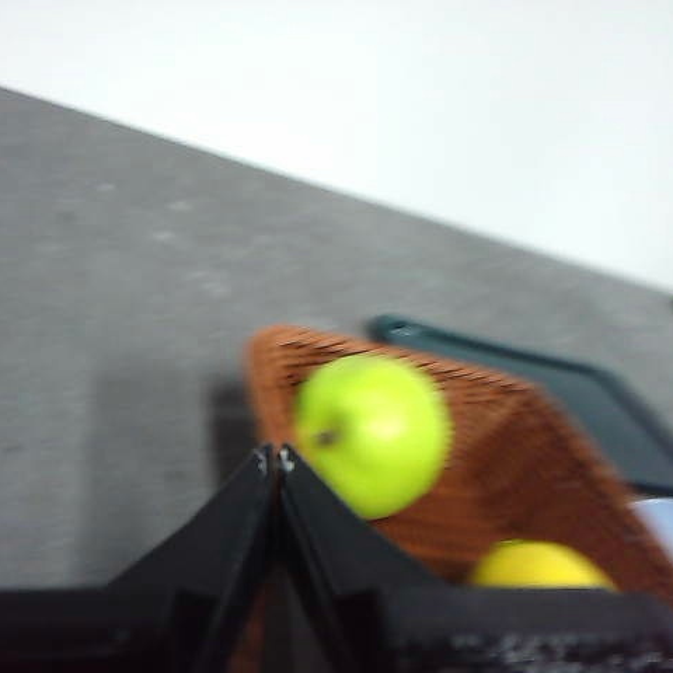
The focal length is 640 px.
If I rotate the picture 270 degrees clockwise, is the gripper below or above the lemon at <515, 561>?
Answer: Below
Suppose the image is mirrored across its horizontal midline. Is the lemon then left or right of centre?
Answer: Right
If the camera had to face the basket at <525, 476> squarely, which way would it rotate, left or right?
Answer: Right
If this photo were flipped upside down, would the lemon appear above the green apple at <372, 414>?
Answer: Yes
